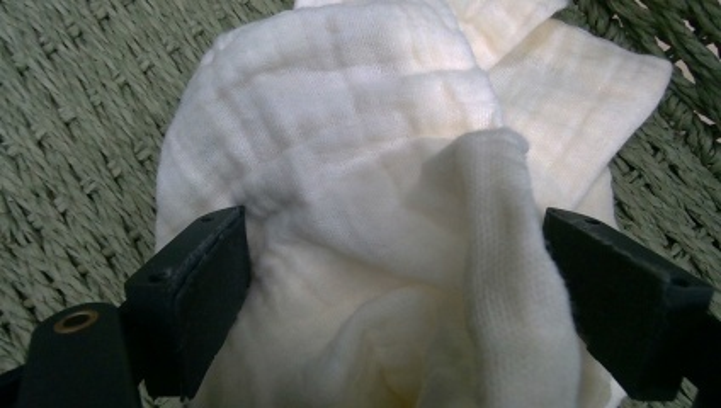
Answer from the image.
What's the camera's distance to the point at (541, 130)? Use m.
0.09
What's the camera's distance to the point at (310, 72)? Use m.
0.09
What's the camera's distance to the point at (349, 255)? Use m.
0.09
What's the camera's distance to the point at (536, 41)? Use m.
0.10
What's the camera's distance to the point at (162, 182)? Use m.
0.10
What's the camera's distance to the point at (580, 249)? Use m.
0.08
